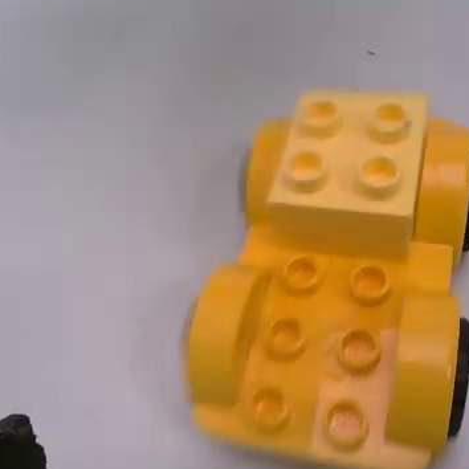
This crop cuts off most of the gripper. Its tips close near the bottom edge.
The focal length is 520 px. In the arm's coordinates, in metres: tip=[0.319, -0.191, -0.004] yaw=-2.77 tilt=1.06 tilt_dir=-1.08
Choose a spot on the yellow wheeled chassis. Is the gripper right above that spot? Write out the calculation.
Yellow wheeled chassis: at (314, 321)
Going straight down, the gripper lands at: (304, 465)
Offset right in the picture ≈ 0.004 m
Offset up in the picture ≈ 0.030 m
Picture right, in the arm's axes = (cos(yaw), sin(yaw)) = (cos(-2.77), sin(-2.77)) = (-0.932, -0.363)
Picture up, in the arm's axes = (-sin(yaw), cos(yaw)) = (0.363, -0.932)
Move = offset right * picture right + offset up * picture up = 0.004 * (-0.932, -0.363) + 0.030 * (0.363, -0.932) = (0.007, -0.029) m
Goal = tip + move = (0.319, -0.191) + (0.007, -0.029) = (0.326, -0.220) m
Length of the move = sqrt(0.007^2 + (-0.029)^2) = 0.030 m
Lined up (within 0.02 m)? 0.030 >= 0.02, so no
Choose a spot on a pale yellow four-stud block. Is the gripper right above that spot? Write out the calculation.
Pale yellow four-stud block: at (343, 153)
Going straight down, the gripper lands at: (304, 465)
Offset right in the picture ≈ 0.016 m
Offset up in the picture ≈ 0.063 m
Picture right, in the arm's axes = (cos(yaw), sin(yaw)) = (cos(-2.77), sin(-2.77)) = (-0.932, -0.363)
Picture up, in the arm's axes = (-sin(yaw), cos(yaw)) = (0.363, -0.932)
Move = offset right * picture right + offset up * picture up = 0.016 * (-0.932, -0.363) + 0.063 * (0.363, -0.932) = (0.008, -0.065) m
Goal = tip + move = (0.319, -0.191) + (0.008, -0.065) = (0.327, -0.256) m
Length of the move = sqrt(0.008^2 + (-0.065)^2) = 0.065 m
Lined up (within 0.02 m)? 0.065 >= 0.02, so no
